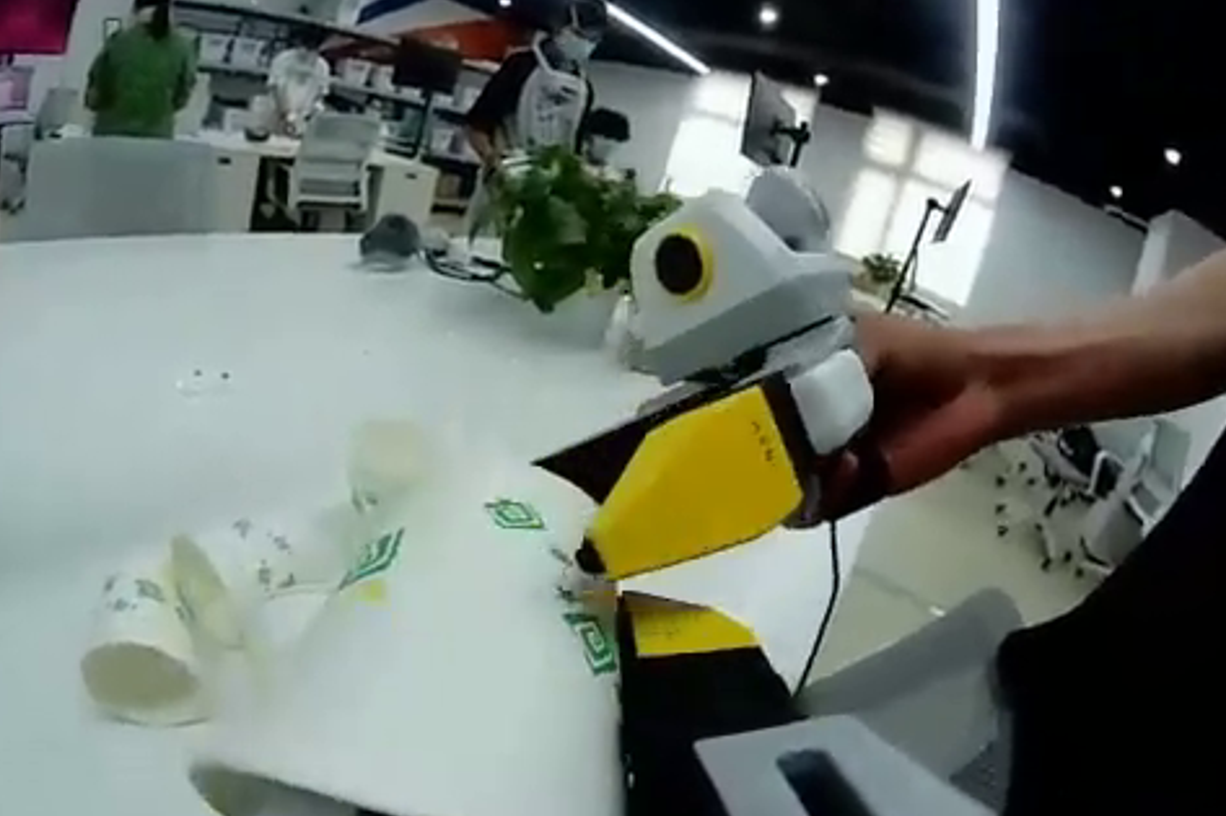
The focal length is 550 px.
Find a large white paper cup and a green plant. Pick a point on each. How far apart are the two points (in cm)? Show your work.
Large white paper cup: at (483, 641), depth ≈ 6.9 cm
Green plant: at (568, 218), depth ≈ 81.4 cm
Offset across the image ≈ 23.0 cm
Depth offset = 81.4 - 6.9 = 74.5 cm
Distance = √(offset across the image² + depth offset²) = √(23.0² + 74.5²) = 78.0 cm
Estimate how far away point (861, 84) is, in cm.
465.6
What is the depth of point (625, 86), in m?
6.269
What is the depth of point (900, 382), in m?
0.207
